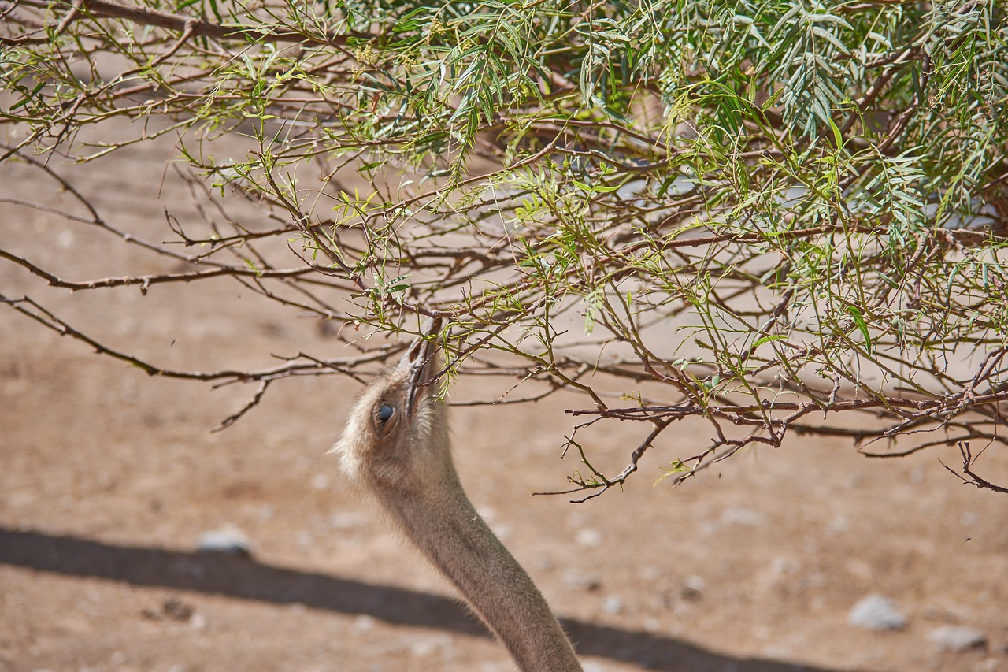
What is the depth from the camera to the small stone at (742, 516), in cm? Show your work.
Edges: (721, 514), (763, 519)
True span across the view ≈ 21.2 cm
Span in pixels = sqrt((763 - 721)^2 + (519 - 514)^2) = 42 px
Focal length ≈ 1890 px
Distance from the camera = focal length * true span / span in pixels = 1890 * 21.2 / 42 = 954.0 cm
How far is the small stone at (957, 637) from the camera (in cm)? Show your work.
Edges: (928, 638), (986, 638)
True span across the view ≈ 22.9 cm
Span in pixels = 986 - 928 = 58 px
Distance from the camera = focal length * true span / span in pixels = 1890 * 22.9 / 58 = 746.2 cm
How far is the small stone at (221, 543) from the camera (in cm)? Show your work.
Edges: (197, 541), (253, 550)
True span across the view ≈ 26.5 cm
Span in pixels = sqrt((253 - 197)^2 + (550 - 541)^2) = 57 px
Distance from the camera = focal length * true span / span in pixels = 1890 * 26.5 / 57 = 878.7 cm
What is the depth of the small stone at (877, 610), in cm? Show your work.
Edges: (847, 618), (907, 618)
True span across the view ≈ 24.5 cm
Span in pixels = 907 - 847 = 60 px
Distance from the camera = focal length * true span / span in pixels = 1890 * 24.5 / 60 = 771.8 cm
